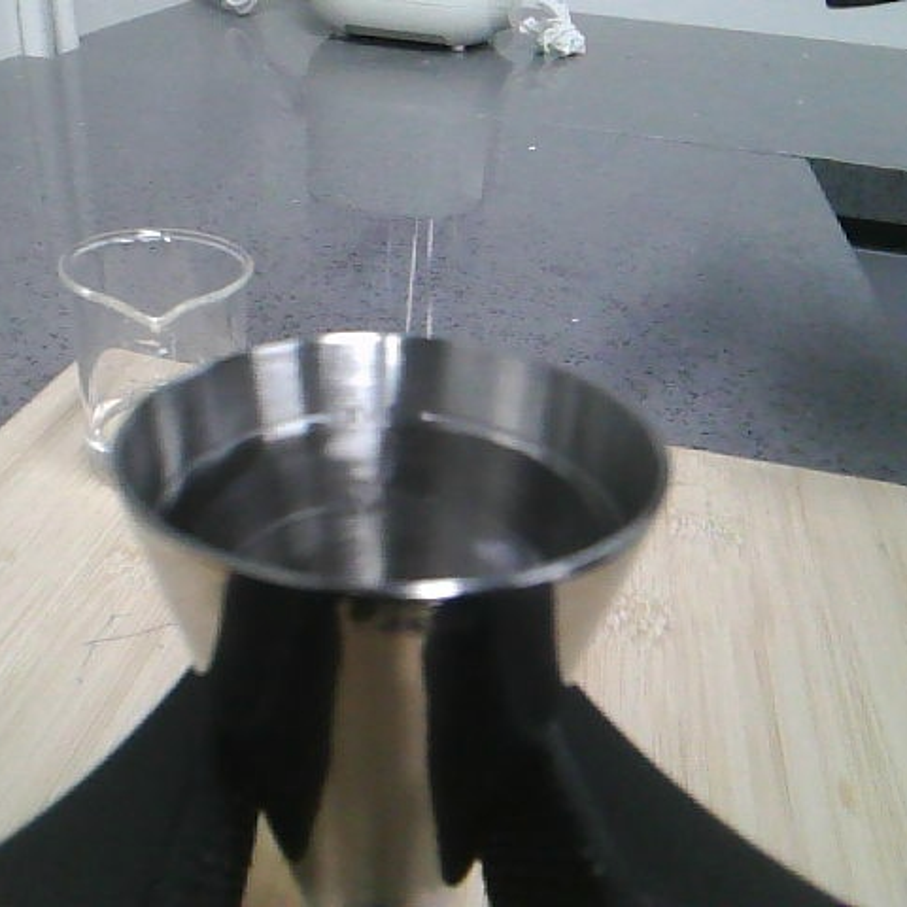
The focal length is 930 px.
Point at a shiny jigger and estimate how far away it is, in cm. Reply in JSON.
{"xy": [390, 524], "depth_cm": 10.2}
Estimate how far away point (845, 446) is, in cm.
34.6
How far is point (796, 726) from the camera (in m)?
0.208
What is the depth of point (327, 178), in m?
0.570
